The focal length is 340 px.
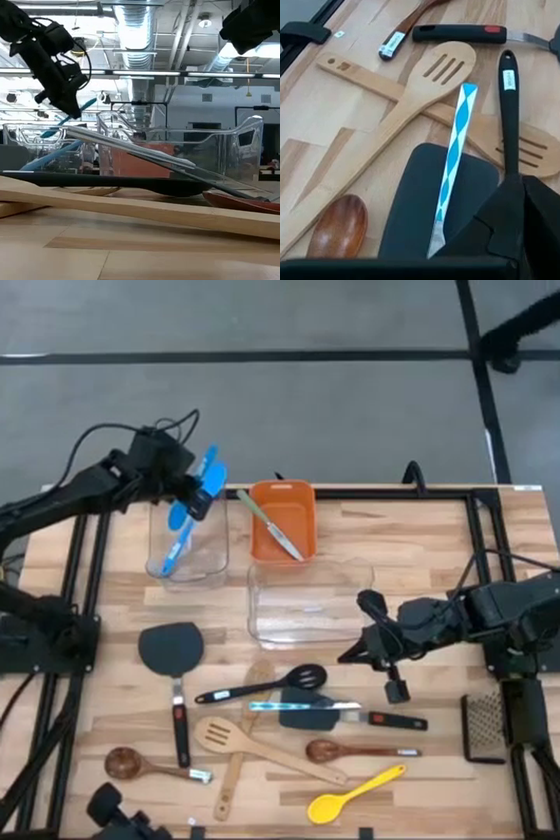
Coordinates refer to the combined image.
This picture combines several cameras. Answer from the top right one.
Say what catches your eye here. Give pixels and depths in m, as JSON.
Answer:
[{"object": "black turner", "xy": [431, 208], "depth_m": 0.274}]

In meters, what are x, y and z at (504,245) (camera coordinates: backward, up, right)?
(-0.062, -0.019, 0.015)

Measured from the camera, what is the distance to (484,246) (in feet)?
0.203

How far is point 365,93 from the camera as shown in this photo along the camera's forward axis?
1.305 feet

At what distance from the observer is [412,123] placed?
367 millimetres

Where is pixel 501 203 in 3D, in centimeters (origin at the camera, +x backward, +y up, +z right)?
(-8.1, -1.5, 1.9)

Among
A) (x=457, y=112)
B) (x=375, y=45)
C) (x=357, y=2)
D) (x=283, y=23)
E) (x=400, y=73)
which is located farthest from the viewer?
(x=283, y=23)

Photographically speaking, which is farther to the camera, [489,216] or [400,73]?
[400,73]

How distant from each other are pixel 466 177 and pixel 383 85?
16.5cm

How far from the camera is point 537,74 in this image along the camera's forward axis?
0.392m

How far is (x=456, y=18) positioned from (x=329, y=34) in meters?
0.164

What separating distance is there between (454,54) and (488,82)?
0.052 m

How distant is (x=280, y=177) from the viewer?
345mm

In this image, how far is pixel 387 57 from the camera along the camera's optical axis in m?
0.420

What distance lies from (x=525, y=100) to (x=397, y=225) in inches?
7.68

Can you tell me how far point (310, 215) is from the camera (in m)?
0.312

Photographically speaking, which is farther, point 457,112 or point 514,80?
point 514,80

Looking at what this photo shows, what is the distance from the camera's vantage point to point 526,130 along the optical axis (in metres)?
0.340
